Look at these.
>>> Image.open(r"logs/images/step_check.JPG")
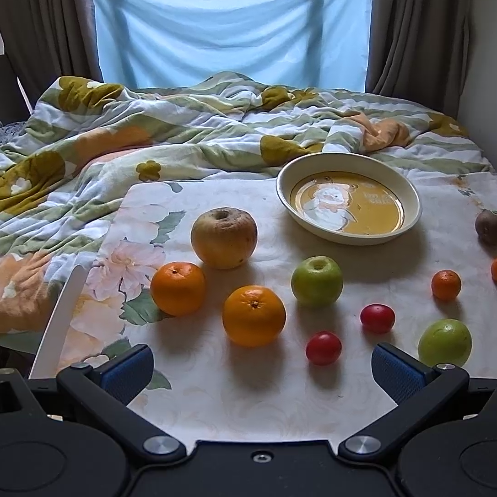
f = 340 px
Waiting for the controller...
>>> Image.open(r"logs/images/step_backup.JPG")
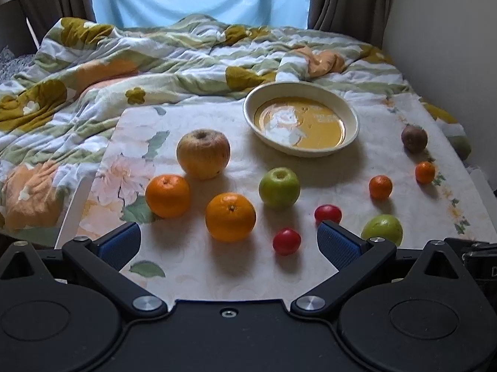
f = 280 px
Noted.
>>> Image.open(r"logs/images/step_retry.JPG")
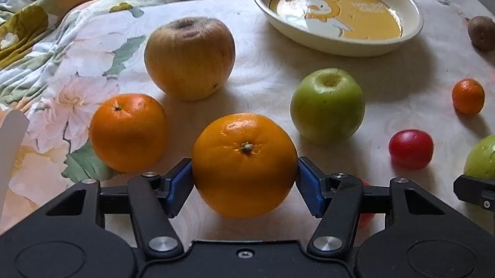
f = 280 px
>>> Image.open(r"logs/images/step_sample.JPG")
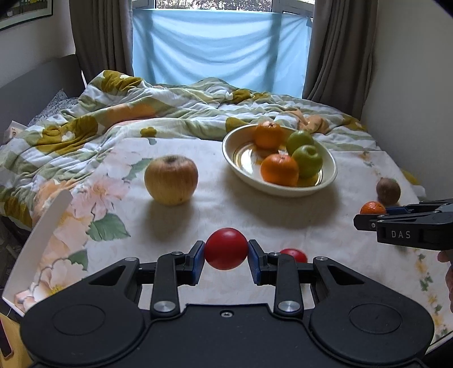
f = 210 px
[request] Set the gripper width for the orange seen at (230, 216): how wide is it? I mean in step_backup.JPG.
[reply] 5.7 centimetres
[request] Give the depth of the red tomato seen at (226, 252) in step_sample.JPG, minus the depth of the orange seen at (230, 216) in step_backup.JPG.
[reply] -15.8 centimetres
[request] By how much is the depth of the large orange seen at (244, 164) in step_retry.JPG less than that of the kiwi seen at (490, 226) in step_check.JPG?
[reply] 26.6 centimetres
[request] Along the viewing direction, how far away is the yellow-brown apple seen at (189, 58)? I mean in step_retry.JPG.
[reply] 19.0 centimetres
